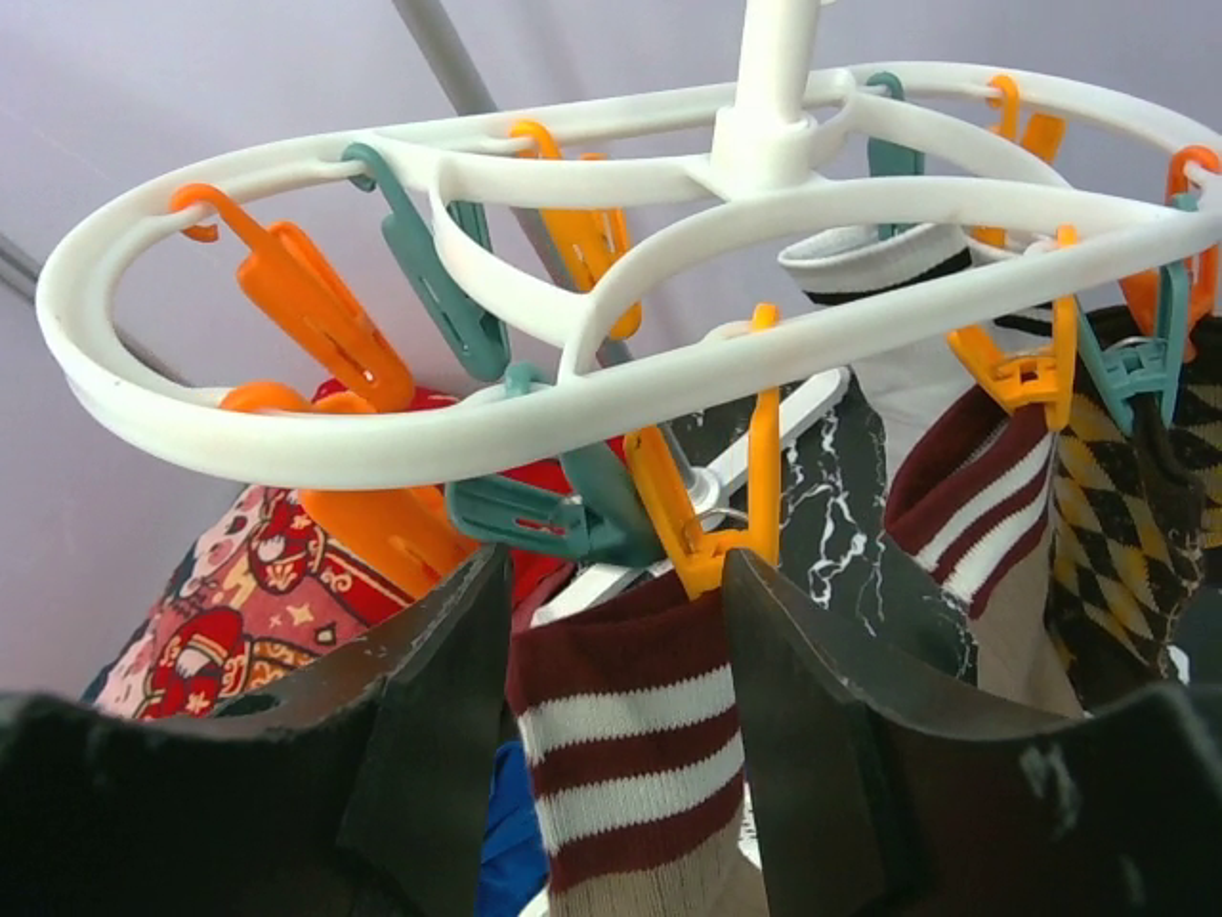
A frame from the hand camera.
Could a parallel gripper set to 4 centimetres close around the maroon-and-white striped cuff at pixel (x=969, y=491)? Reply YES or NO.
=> NO.
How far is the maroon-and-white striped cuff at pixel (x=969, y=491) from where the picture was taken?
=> 23 centimetres.
